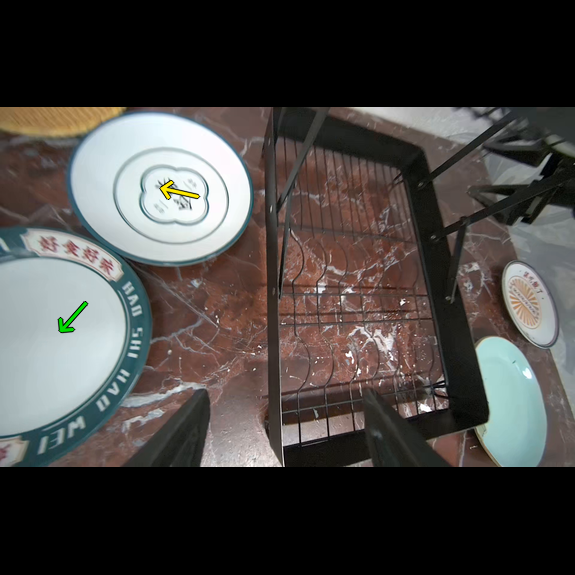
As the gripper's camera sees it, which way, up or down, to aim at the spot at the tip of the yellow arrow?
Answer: Up.
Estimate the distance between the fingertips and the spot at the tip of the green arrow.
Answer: Approx. 0.244 meters.
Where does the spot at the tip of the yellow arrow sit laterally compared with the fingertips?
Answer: Left: 0.160 meters.
